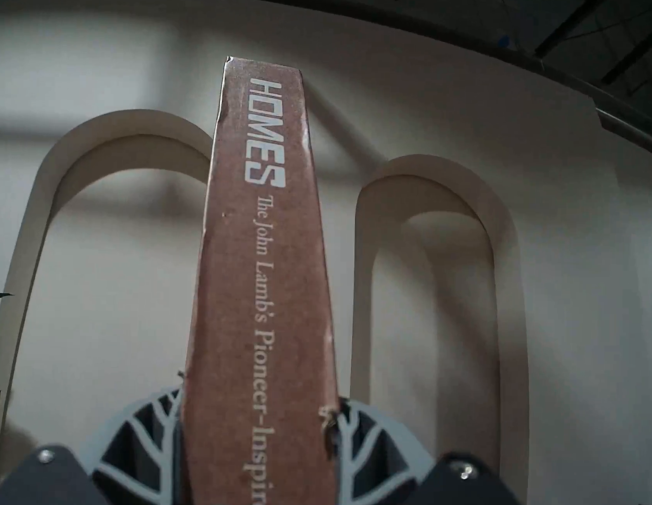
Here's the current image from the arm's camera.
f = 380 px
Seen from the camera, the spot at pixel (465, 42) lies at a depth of two hundred twenty centimetres.
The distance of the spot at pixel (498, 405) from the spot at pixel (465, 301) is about forty-nine centimetres.
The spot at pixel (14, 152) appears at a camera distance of one hundred twenty-seven centimetres.
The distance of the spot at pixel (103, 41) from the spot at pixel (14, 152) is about sixty-eight centimetres.
